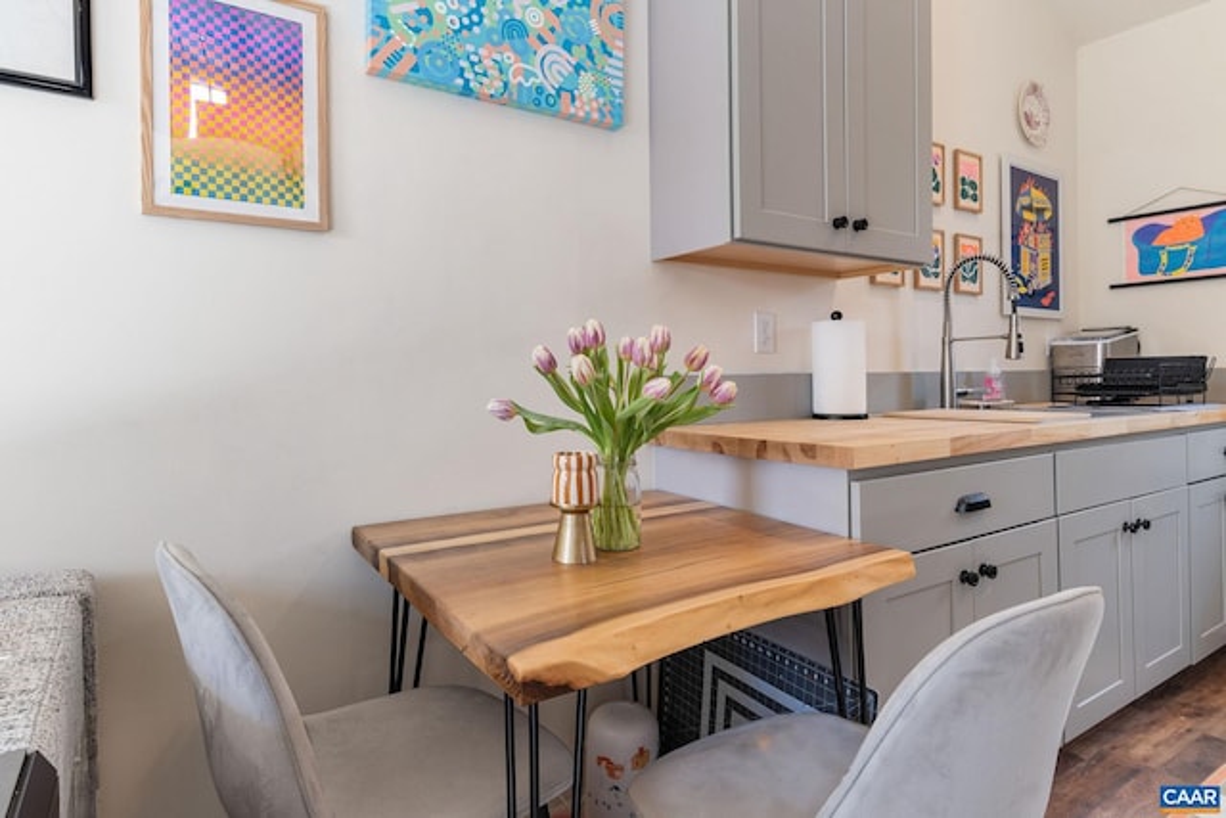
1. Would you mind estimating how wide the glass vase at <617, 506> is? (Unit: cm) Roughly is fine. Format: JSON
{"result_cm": 9}
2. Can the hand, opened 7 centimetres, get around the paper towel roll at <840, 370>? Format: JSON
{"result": false}
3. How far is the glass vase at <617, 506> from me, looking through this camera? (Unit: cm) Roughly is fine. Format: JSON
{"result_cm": 140}
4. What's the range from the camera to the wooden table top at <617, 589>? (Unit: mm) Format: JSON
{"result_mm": 1212}
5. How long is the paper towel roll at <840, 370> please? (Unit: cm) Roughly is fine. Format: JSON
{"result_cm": 27}
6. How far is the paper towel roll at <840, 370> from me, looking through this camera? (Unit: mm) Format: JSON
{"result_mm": 2175}
